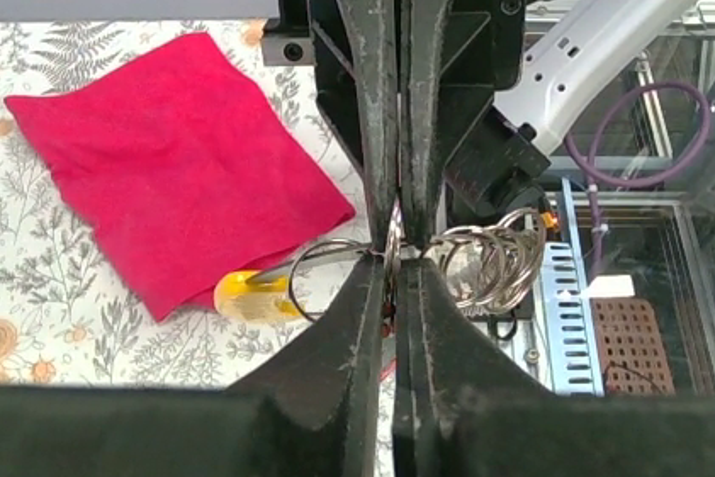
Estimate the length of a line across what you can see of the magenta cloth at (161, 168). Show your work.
True size ≈ 20.2 cm
Endpoints: (84, 218), (267, 102)
Size in pixels = √((267 - 84)² + (218 - 102)²) = 217 px
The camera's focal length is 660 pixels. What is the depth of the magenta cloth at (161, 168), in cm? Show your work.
Depth = focal length × true size / size in pixels = 660 × 20.2 / 217 = 61.4 cm
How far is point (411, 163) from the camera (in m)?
0.13
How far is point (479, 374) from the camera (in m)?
0.08
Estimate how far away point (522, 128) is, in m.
0.47
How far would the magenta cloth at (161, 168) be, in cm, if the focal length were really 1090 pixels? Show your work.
Depth = focal length × true size / size in pixels = 1090 × 20.2 / 217 = 101.5 cm
